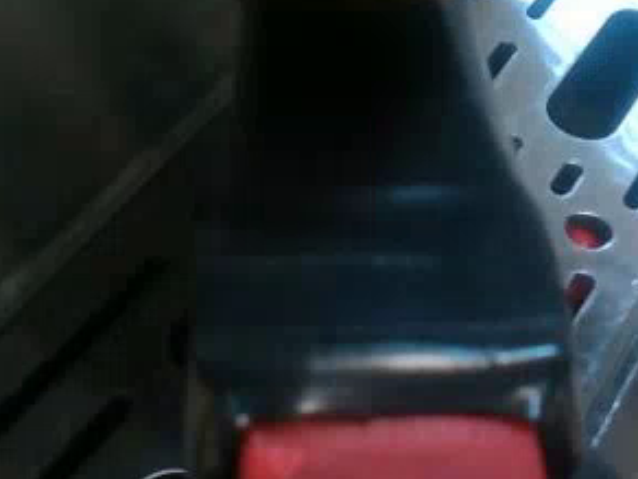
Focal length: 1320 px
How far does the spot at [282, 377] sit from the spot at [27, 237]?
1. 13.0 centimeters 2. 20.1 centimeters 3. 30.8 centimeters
2.
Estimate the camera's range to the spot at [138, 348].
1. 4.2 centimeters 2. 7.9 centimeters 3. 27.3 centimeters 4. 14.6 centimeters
3.
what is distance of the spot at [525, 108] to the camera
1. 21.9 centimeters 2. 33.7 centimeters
2.
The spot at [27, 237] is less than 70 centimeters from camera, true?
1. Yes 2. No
1.
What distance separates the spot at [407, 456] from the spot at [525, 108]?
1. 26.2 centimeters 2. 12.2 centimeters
1.
